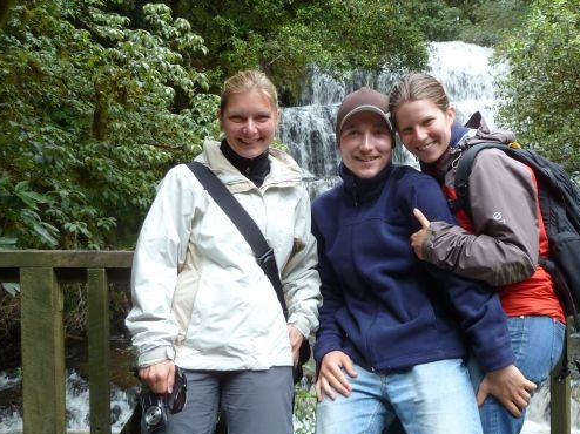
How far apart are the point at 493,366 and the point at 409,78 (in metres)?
0.96

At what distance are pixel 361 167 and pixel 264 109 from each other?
15.0 inches

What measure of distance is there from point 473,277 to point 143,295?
100 cm

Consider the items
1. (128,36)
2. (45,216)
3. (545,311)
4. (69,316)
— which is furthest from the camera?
(69,316)

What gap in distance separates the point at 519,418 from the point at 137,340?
1.21 m

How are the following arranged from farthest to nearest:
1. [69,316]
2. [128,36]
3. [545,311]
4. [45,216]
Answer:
[69,316] → [128,36] → [45,216] → [545,311]

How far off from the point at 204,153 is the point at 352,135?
513 millimetres

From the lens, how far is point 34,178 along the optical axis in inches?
217

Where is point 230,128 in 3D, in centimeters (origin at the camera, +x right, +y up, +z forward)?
(-20, 30, 242)

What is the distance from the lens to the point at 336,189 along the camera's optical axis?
2468 mm

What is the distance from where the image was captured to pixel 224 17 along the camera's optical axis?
16.4 m

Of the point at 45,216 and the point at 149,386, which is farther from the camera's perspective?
the point at 45,216

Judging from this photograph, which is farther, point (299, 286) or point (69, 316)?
point (69, 316)

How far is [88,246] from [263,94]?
4.79 metres

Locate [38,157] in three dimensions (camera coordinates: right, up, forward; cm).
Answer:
(-169, 39, 491)

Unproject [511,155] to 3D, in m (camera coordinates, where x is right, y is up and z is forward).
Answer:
(0.69, 0.19, 2.16)

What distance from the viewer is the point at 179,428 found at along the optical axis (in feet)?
7.22

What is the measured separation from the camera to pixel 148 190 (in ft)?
23.2

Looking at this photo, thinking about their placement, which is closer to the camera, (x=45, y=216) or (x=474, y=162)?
(x=474, y=162)

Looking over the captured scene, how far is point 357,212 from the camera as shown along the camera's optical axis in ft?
7.69

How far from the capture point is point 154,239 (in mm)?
2264

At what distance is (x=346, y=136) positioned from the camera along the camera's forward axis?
233cm

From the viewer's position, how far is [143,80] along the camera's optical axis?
6.53 m
